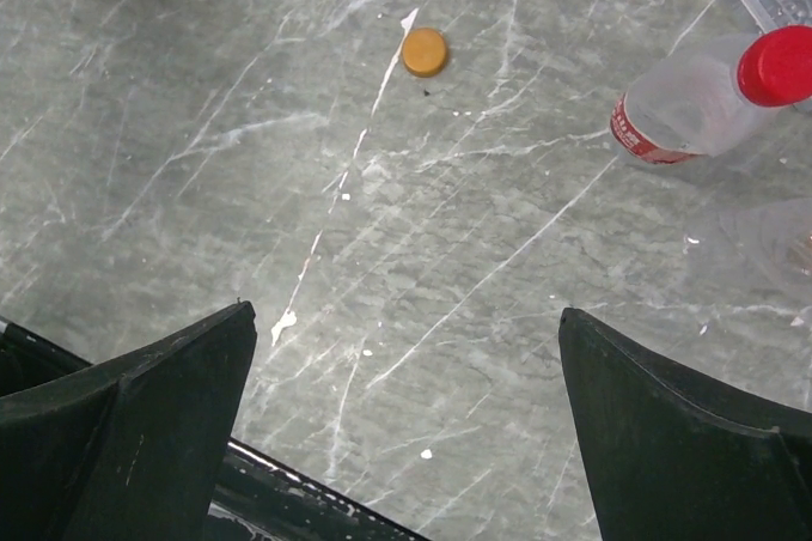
If the orange cap at (x=423, y=49) and the red cap at (x=786, y=65) traded places in a tray, with the orange cap at (x=423, y=49) moving to where the red cap at (x=786, y=65) is, which way in the image would the orange cap at (x=423, y=49) move, left or right?
Answer: right
Horizontally in the camera view, the space between the red cap at (x=786, y=65) and the orange cap at (x=423, y=49) lies on which side of the red cap at (x=786, y=65), left or right?
Answer: left
